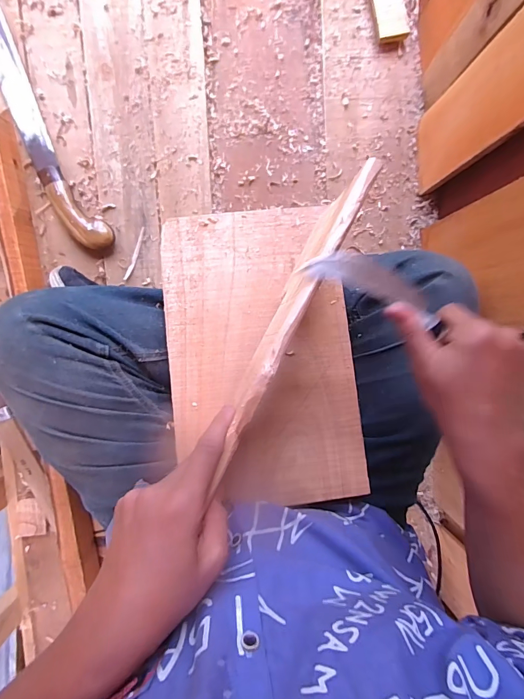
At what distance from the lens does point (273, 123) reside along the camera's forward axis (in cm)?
59.7

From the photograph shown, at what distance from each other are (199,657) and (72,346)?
280mm

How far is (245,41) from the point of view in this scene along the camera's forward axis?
1.923 ft

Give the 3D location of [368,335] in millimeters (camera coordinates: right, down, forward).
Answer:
(124, -15, 435)

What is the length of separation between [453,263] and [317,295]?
0.16m

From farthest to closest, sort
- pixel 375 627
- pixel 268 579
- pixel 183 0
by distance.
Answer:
pixel 183 0, pixel 268 579, pixel 375 627

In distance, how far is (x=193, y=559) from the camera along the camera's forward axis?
0.23 metres

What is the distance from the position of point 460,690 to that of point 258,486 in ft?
0.74

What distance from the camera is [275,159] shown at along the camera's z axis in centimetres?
60.0

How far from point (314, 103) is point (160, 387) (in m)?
0.50

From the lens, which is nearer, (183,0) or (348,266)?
(348,266)

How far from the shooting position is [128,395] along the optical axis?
1.293ft

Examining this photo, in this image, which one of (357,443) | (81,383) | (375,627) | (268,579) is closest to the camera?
(375,627)

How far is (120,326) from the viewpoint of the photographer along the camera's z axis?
39.6 centimetres

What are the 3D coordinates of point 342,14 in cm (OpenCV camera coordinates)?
(12.3, -51.3, 58.7)

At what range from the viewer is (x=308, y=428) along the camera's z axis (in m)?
0.41

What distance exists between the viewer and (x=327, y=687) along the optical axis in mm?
201

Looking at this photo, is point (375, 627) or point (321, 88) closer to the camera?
point (375, 627)

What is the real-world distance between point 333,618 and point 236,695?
0.279 feet

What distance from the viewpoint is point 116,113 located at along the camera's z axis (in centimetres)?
58.0

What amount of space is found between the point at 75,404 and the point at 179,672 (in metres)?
0.25

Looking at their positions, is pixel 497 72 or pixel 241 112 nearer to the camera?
pixel 497 72

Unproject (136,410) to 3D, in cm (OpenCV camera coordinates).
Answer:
(-13.5, 6.7, 40.1)
